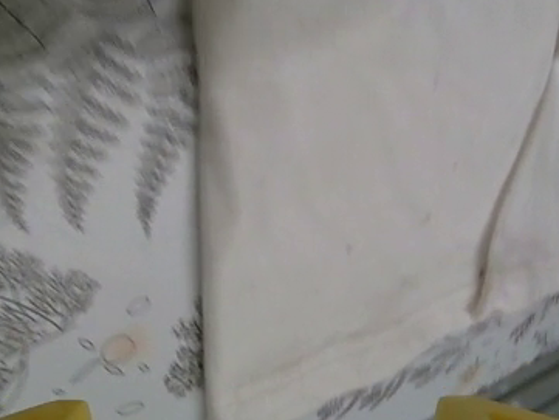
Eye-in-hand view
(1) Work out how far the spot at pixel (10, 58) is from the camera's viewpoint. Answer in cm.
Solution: About 11.7 cm.
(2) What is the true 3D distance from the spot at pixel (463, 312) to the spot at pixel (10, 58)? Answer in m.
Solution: About 0.202 m.
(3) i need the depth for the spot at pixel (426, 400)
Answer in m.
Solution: About 0.271 m.
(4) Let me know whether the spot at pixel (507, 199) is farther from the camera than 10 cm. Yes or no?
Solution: Yes.
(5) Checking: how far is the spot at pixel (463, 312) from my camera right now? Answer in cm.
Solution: About 25.4 cm.
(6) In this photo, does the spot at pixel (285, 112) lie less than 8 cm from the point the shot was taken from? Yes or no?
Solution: No.
